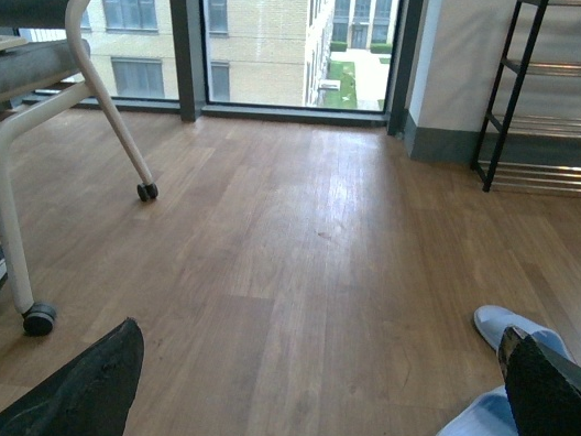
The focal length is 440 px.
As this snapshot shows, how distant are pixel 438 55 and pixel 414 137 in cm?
25.4

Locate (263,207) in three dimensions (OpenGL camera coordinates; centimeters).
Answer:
(-7.2, 2.7, -117.4)

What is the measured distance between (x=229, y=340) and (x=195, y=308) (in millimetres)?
109

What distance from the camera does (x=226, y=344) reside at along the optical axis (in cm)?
74.4

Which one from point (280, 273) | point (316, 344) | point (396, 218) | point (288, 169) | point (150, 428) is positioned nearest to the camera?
point (150, 428)

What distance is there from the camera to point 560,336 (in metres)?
0.78

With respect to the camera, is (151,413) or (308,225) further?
(308,225)

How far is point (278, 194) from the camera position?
1249mm

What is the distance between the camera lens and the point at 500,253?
1.01m

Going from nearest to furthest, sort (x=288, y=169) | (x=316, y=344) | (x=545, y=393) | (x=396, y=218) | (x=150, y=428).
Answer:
(x=545, y=393)
(x=150, y=428)
(x=316, y=344)
(x=396, y=218)
(x=288, y=169)

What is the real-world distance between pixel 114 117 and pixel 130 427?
2.098 feet

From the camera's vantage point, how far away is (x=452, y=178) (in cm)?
137.0

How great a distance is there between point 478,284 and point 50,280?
0.88 meters

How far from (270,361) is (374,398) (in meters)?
0.17

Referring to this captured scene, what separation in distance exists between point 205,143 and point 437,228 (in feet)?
2.89

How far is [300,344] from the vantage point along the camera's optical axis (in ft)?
2.45

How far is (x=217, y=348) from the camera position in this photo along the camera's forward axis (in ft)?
2.41

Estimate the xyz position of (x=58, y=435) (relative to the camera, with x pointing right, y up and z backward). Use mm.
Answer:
(-36, -33, -64)

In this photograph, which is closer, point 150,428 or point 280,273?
point 150,428

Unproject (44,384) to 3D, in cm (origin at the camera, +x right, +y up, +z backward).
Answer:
(-4.1, -2.8, -7.0)

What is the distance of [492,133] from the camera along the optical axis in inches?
55.96

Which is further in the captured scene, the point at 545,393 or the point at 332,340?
the point at 332,340

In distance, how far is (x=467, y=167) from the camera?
145.0cm
